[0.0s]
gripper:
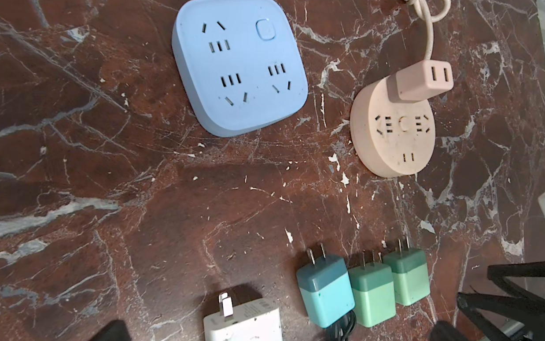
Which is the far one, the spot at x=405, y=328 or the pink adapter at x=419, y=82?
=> the spot at x=405, y=328
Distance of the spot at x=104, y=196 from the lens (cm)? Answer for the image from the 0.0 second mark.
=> about 21.3 centimetres
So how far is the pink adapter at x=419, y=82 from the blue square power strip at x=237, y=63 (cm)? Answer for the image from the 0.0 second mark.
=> about 16.6 centimetres
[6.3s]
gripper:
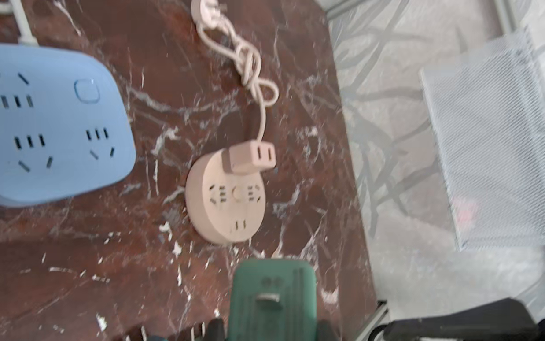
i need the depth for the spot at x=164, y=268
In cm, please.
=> about 28.7 centimetres
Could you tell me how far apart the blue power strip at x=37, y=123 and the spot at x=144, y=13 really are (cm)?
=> about 17.7 centimetres
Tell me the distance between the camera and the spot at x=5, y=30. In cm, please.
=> about 22.5 centimetres
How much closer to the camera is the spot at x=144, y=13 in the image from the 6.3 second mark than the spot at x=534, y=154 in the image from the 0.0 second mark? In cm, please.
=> 15.8 centimetres
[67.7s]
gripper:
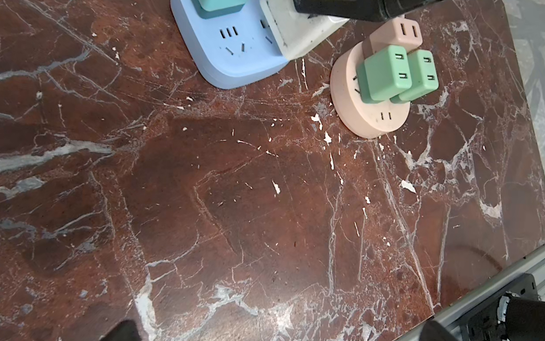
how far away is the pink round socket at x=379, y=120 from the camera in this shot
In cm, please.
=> about 32.4 centimetres
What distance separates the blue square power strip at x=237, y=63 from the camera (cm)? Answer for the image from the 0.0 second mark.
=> about 23.2 centimetres
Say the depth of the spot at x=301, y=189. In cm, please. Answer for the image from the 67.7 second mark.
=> about 30.0 centimetres
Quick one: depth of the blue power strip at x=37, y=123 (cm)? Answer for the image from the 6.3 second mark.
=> about 20.3 centimetres
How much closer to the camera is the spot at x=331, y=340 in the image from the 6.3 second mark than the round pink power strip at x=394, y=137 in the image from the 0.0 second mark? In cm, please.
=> 21.9 centimetres
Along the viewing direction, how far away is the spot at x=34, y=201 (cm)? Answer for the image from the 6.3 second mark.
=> about 19.6 centimetres
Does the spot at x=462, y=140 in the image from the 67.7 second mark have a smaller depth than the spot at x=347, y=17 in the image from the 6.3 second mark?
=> yes
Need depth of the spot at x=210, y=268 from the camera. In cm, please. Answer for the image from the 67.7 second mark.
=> about 24.7 centimetres
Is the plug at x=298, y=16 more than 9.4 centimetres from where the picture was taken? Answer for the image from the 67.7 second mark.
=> yes
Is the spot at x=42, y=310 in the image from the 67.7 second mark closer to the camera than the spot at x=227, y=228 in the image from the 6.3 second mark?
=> yes
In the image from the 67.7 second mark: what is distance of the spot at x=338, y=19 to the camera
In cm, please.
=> about 21.2 centimetres
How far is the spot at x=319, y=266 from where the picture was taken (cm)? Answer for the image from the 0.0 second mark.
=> about 26.0 centimetres
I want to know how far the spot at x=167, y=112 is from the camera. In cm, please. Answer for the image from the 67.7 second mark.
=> about 25.0 centimetres
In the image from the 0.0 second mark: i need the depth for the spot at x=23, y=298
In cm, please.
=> about 19.0 centimetres
